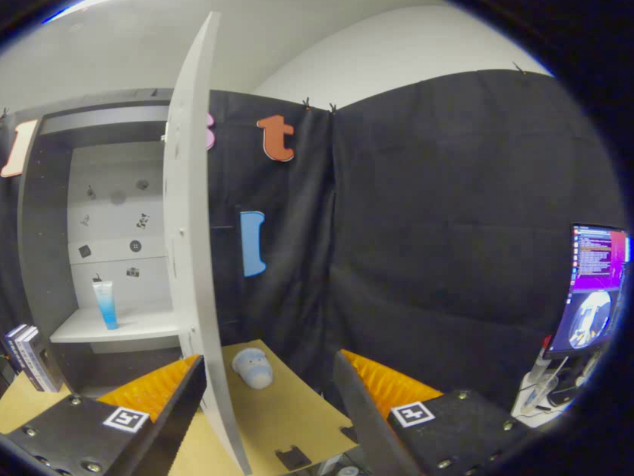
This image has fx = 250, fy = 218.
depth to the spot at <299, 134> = 112 centimetres
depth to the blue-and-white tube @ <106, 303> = 39 centimetres
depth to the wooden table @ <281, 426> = 46 centimetres
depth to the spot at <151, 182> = 67 centimetres
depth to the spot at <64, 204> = 44 centimetres
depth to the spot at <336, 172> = 120 centimetres
